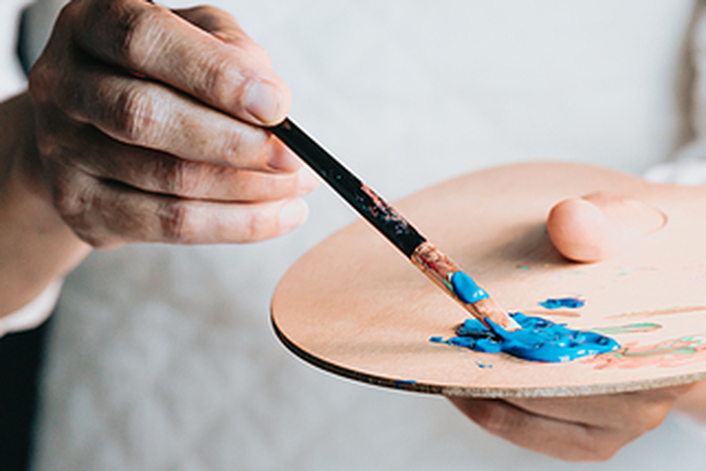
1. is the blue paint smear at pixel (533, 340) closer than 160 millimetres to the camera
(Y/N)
N
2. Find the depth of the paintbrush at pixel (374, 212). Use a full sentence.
The camera is separated from the paintbrush at pixel (374, 212) by 372 millimetres.
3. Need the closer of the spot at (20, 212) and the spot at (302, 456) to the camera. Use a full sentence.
Of the spot at (20, 212) and the spot at (302, 456), the shallower in depth is the spot at (20, 212).
